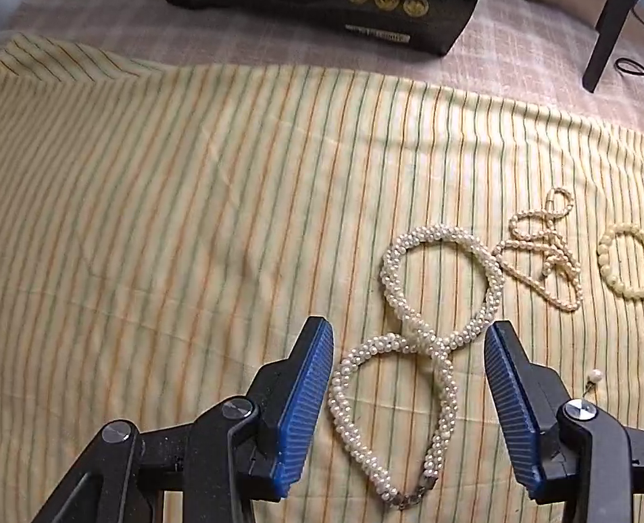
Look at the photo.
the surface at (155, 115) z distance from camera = 22.9 cm
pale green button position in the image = No pale green button in this image
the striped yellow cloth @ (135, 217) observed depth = 21.0 cm
